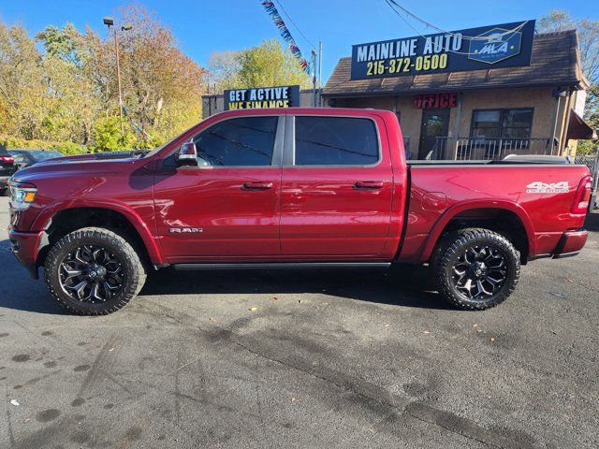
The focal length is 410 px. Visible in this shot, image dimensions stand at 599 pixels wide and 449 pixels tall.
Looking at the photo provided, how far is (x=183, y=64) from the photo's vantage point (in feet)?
112

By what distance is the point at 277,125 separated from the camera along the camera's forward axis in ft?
13.0

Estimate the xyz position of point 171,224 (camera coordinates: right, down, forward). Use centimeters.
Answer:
(-121, 0, 386)

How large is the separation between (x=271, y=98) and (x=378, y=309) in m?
16.6

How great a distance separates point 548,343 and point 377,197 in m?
1.92

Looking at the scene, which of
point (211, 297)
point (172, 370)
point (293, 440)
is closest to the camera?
point (293, 440)

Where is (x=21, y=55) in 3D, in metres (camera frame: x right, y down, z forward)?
(-21.37, -13.01, 31.48)

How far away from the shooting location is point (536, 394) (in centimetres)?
276

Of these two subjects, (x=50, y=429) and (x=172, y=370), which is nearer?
(x=50, y=429)

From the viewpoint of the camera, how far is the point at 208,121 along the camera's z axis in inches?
154

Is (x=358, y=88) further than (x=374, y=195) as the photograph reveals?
Yes

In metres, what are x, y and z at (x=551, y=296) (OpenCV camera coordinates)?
(2.83, 0.81, 4.58)

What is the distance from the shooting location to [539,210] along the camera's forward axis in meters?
3.99

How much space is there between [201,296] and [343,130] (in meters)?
2.31

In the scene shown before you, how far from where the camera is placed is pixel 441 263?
159 inches

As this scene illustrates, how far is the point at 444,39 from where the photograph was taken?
45.4ft

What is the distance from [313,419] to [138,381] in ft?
4.11

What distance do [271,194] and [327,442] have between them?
2.19 metres

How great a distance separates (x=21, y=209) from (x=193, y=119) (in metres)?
36.2

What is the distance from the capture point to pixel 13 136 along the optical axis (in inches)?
1119

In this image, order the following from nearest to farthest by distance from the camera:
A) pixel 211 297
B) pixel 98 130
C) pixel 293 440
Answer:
pixel 293 440, pixel 211 297, pixel 98 130

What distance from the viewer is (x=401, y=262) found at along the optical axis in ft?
13.8
